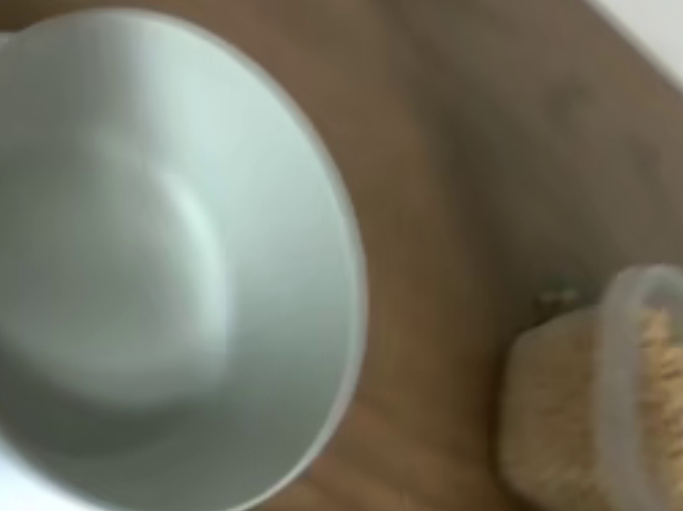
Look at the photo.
Q1. Does the camera see the spot at (300, 218) from a shorter distance than the spot at (385, 82)? (Y/N)
A1. Y

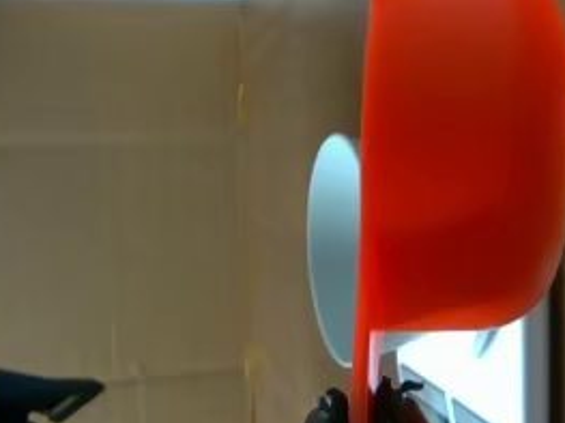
Q2. Does the camera see the spot at (220, 353) from a shorter distance than the spot at (501, 151)? (Y/N)
A2. N

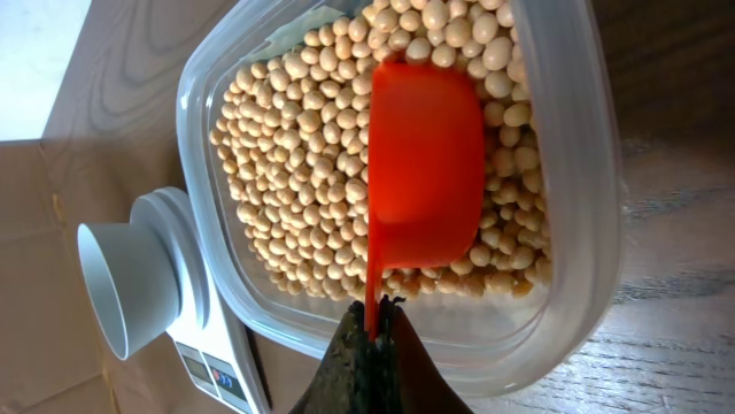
Q3. Does the camera see the spot at (208, 69) from a shorter distance than the spot at (57, 183)? (Y/N)
A3. Y

